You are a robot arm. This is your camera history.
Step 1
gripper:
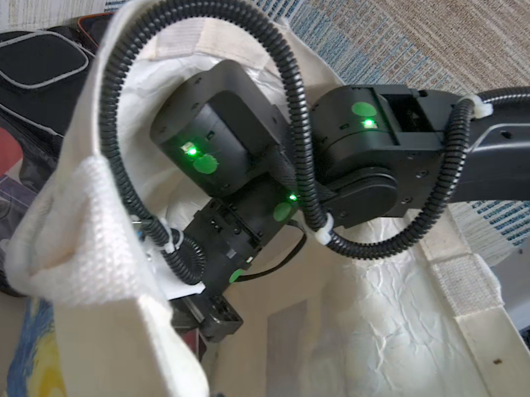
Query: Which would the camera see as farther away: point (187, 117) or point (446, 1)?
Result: point (446, 1)
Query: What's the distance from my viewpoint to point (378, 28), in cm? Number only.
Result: 62.2
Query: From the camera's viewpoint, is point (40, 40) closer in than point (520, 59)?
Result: yep
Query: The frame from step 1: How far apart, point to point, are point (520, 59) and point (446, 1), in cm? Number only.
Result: 13.6
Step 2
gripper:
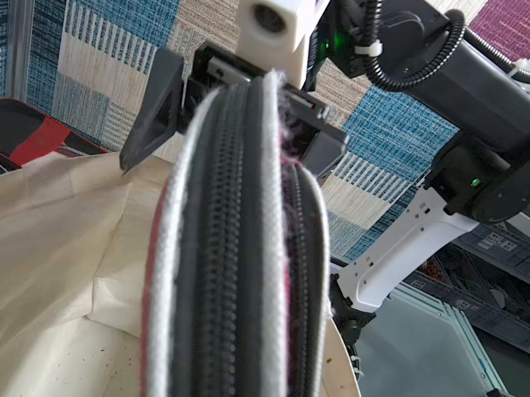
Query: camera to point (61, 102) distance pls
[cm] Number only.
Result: 71.9
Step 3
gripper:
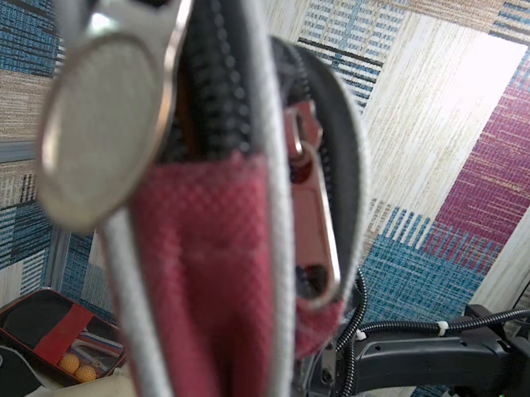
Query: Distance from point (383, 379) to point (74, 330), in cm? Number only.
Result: 61.8
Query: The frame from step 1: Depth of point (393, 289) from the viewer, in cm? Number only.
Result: 27.5
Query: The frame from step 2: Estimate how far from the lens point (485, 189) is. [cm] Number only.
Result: 42.9
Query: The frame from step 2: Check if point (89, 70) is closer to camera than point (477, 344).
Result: yep
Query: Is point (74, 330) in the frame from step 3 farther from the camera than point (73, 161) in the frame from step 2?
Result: yep
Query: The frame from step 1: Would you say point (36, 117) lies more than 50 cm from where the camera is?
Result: nope
